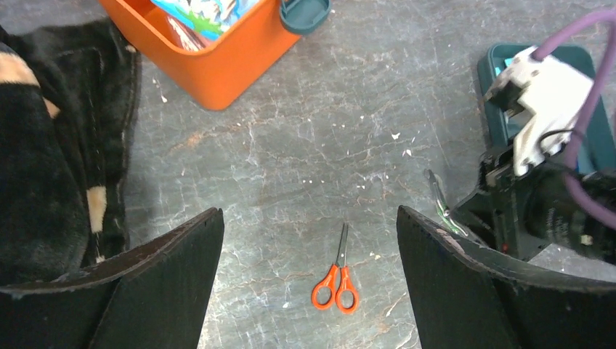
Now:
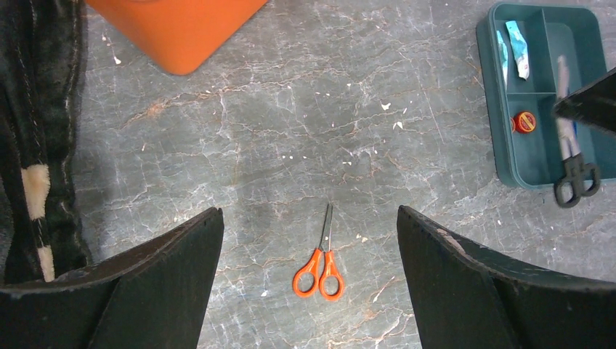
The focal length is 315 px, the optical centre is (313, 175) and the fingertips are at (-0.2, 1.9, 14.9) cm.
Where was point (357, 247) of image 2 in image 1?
[371, 264]
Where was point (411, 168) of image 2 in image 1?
[420, 191]
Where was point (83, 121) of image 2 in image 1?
[134, 150]
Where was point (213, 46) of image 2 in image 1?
[244, 86]
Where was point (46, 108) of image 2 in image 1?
[107, 140]
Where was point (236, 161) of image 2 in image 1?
[262, 185]
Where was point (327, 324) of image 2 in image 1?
[343, 336]
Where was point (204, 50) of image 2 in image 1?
[236, 89]
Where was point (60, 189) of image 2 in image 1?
[114, 207]
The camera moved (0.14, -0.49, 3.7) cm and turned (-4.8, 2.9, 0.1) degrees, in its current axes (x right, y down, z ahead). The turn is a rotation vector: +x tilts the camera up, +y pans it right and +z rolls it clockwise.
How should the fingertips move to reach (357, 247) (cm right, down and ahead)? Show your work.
Match in image 1: (371, 264)
Lens distortion: small
Without the rotation = (371, 264) rotated by (4.8, -2.9, -0.1) degrees = (354, 235)
Parallax in y = 235 - 247 = -12 px
Pixels from centre = 235 - 175 = 60 px
Depth = (focal length × move down - pixels from centre × move ahead) / parallax = (315 × (-0.49) - 60 × 3.7) / (-12) = (-154.35 - 222) / (-12) = -376.35 / (-12) = 31.4 cm
Right of the camera = (x - centre x) × depth / focal length = (357 - 313) × 31.4 / 315 = 4.4 cm
Down from the camera = (y - centre y) × depth / focal length = (247 - 175) × 31.4 / 315 = 7.2 cm
From the fingertips = (right, down, depth) - fingertips = (4.4, 7.2, 31.4) - (-0.2, 1.9, 14.9) = (4.6, 5.3, 16.5) cm
If I closed now, would that point be between the fingertips? no
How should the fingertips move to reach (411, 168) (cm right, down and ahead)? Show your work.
Match in image 1: (420, 191)
Lens distortion: small
Without the rotation = (420, 191) rotated by (4.8, -2.9, -0.1) degrees = (402, 164)
Parallax in x = 402 - 411 = -9 px, too small to triangulate
Estimated depth ≈ 33.8 cm
Right of the camera = (x - centre x) × depth / focal length = (411 - 313) × 33.8 / 315 = 10.5 cm
Down from the camera = (y - centre y) × depth / focal length = (168 - 175) × 33.8 / 315 = -0.8 cm
From the fingertips = (right, down, depth) - fingertips = (10.5, -0.8, 33.8) - (-0.2, 1.9, 14.9) = (10.7, -2.7, 18.9) cm
If I closed now, would that point be between the fingertips? no
